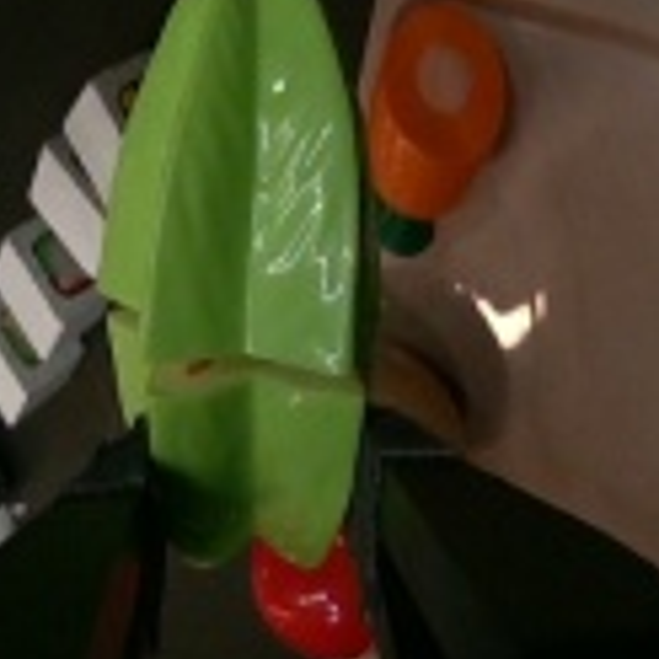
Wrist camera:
Q1. In this picture, how far from the camera is the spot at pixel [640, 270]? Tell me briefly.
A1. Close to 23.6cm.

Q2. Give the depth of the spot at pixel [543, 227] relative to the camera. Answer in a sentence.
A2. It's roughly 24.4cm from the lens.

Q3. Camera distance of the spot at pixel [538, 565]? Answer in a sentence.
A3. That's 9.1cm.

Q4. Could you estimate how far the spot at pixel [436, 399] is from the camera? Tell me briefly.
A4. About 26.1cm from the camera.

Q5. What's the camera's distance to the spot at pixel [29, 45]? Answer in a sentence.
A5. The depth is 31.6cm.

Q6. Quick one: depth of the spot at pixel [479, 147]? Answer in a sentence.
A6. The spot at pixel [479, 147] sits about 22.2cm away.

